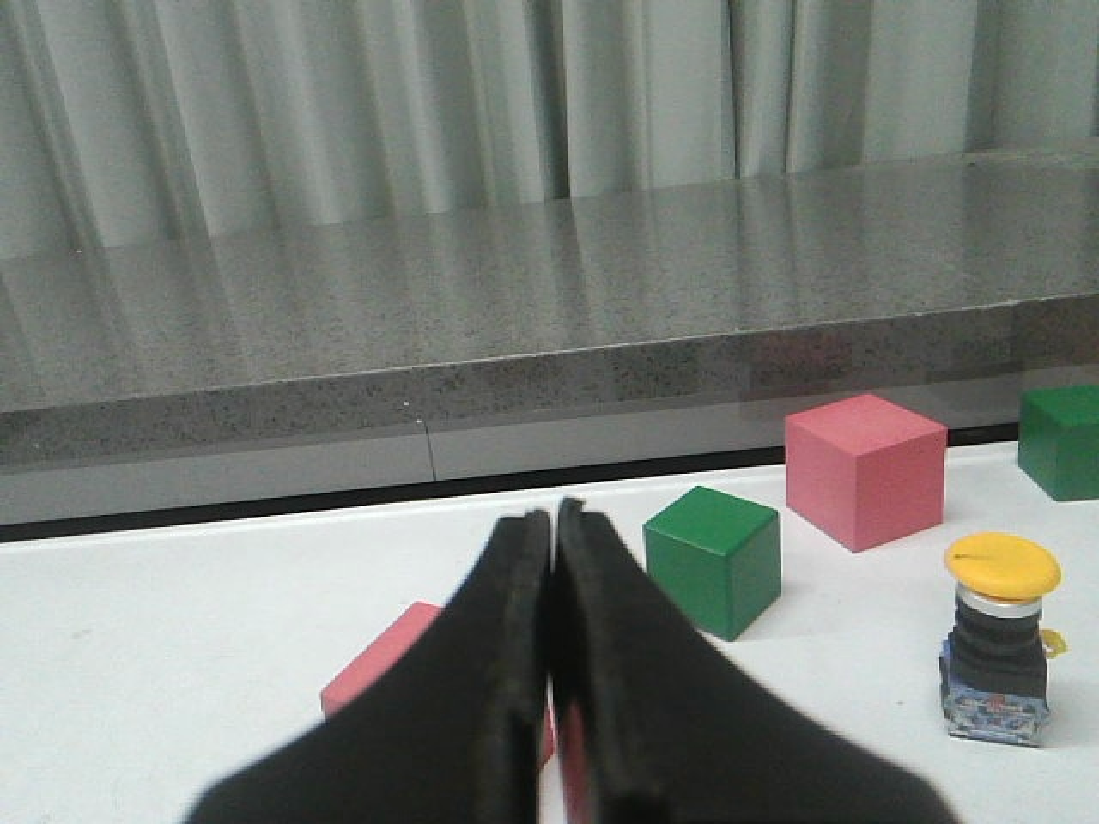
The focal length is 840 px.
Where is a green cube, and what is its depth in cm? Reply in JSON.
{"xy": [713, 557], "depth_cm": 39.2}
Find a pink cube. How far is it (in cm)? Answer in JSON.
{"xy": [864, 469], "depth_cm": 43.9}
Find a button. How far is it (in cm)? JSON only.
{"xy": [998, 641], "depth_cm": 32.0}
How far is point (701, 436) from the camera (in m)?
0.556
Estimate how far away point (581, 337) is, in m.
0.552
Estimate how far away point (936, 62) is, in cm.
105.0
